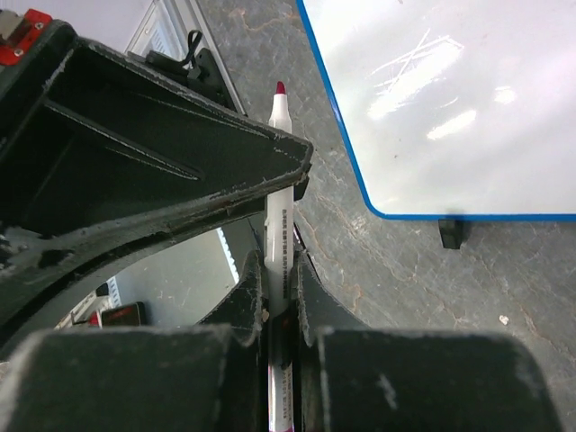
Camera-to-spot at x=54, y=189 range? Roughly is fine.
About 4 inches
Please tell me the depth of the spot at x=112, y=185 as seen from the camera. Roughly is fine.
About 4 inches
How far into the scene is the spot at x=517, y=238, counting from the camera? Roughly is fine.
About 11 inches
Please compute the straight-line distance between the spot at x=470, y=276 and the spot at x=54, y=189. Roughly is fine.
About 12 inches
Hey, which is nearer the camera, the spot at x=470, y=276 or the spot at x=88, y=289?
The spot at x=88, y=289
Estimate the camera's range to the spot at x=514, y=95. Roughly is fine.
About 8 inches
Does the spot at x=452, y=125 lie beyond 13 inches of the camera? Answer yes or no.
No
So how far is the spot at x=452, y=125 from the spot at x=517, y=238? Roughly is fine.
About 4 inches
